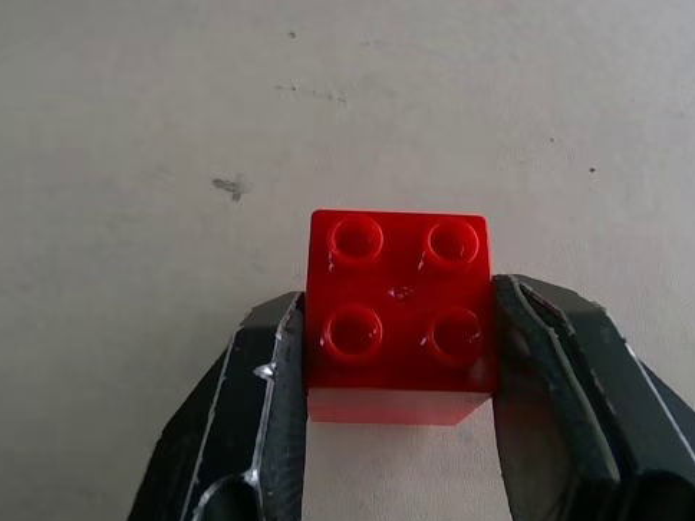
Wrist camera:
Next: the surface at x=231, y=228 or the surface at x=395, y=231, which is closer to the camera? Answer: The surface at x=395, y=231
I'd like the distance from the camera to the surface at x=682, y=273. In m, please. Answer: About 0.133 m
What's the camera's distance to the surface at x=295, y=187? In m, please. Answer: About 0.138 m
What's the depth of the surface at x=157, y=503 in this frame? In m, please. Answer: About 0.059 m
Depth to the surface at x=689, y=208, please. In m, please. Answer: About 0.140 m
Determine whether the surface at x=58, y=250 is positioned at a distance of less than 0.2 m from the camera. Return a boolean. Answer: True
How far is the surface at x=157, y=503 to the surface at x=295, y=187? In m, please. Answer: About 0.091 m
